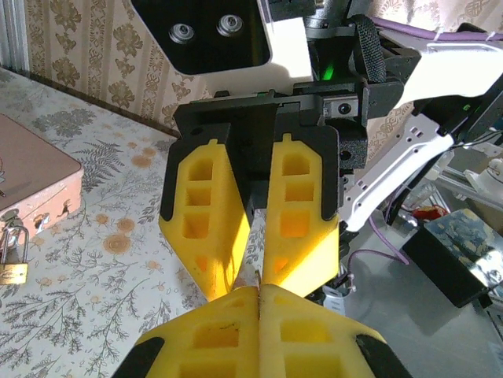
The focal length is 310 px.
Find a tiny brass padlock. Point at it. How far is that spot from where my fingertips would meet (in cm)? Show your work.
Where the fingertips would meet: pixel (260, 301), depth ≈ 9.4 cm
Tiny brass padlock: pixel (12, 273), depth ≈ 38.0 cm
Forward = object depth − fingertip depth = 38.0 − 9.4 = 28.6 cm
Right of the fingertips ≈ -30.5 cm
Down from the fingertips ≈ 7.1 cm
Straight-line distance = √(forward² + right² + down²) = √(28.6² + (-30.5)² + 7.1²) = 42.4 cm
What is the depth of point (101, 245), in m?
0.473
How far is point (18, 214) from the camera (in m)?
0.387
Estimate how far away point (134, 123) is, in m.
0.739
